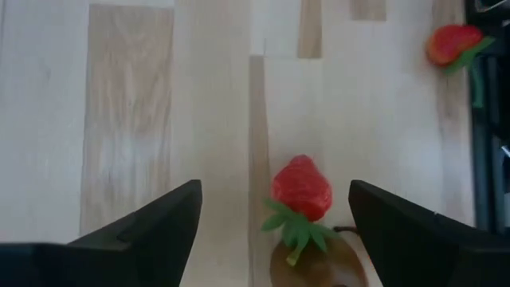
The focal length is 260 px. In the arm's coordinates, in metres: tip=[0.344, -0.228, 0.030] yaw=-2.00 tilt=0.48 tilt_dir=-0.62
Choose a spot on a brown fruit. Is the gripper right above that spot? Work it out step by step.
Brown fruit: at (318, 267)
Going straight down, the gripper lands at: (273, 189)
Offset right in the image ≈ 0.020 m
Offset up in the image ≈ -0.036 m
Image right, in the arm's axes = (cos(yaw), sin(yaw)) = (cos(-2.00), sin(-2.00)) = (-0.416, -0.909)
Image up, in the arm's axes = (-sin(yaw), cos(yaw)) = (0.909, -0.416)
Move = offset right * image right + offset up * image up = 0.020 * (-0.416, -0.909) + (-0.036) * (0.909, -0.416) = (-0.041, -0.003) m
New position = tip + move = (0.344, -0.228) + (-0.041, -0.003) = (0.303, -0.231) m
Distance to move = sqrt((-0.041)^2 + (-0.003)^2) = 0.041 m
Lined up (within 0.02 m)? 0.041 >= 0.02, so no
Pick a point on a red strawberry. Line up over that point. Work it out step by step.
Red strawberry: at (302, 189)
Going straight down, the gripper lands at: (273, 189)
Offset right in the image ≈ 0.013 m
Offset up in the image ≈ 0.000 m
Image right, in the arm's axes = (cos(yaw), sin(yaw)) = (cos(-2.00), sin(-2.00)) = (-0.416, -0.909)
Image up, in the arm's axes = (-sin(yaw), cos(yaw)) = (0.909, -0.416)
Move = offset right * image right + offset up * image up = 0.013 * (-0.416, -0.909) + 0.000 * (0.909, -0.416) = (-0.005, -0.012) m
New position = tip + move = (0.344, -0.228) + (-0.005, -0.012) = (0.339, -0.240) m
Distance to move = sqrt((-0.005)^2 + (-0.012)^2) = 0.013 m
Lined up already (within 0.02 m)? 0.013 < 0.02, so yes
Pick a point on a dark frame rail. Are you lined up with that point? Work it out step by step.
Dark frame rail: at (488, 119)
Going straight down, the gripper lands at: (273, 189)
Offset right in the image ≈ 0.144 m
Offset up in the image ≈ 0.042 m
Image right, in the arm's axes = (cos(yaw), sin(yaw)) = (cos(-2.00), sin(-2.00)) = (-0.416, -0.909)
Image up, in the arm's axes = (-sin(yaw), cos(yaw)) = (0.909, -0.416)
Move = offset right * image right + offset up * image up = 0.144 * (-0.416, -0.909) + 0.042 * (0.909, -0.416) = (-0.022, -0.148) m
New position = tip + move = (0.344, -0.228) + (-0.022, -0.148) = (0.322, -0.376) m
Distance to move = sqrt((-0.022)^2 + (-0.148)^2) = 0.150 m
Lined up (within 0.02 m)? 0.150 >= 0.02, so no
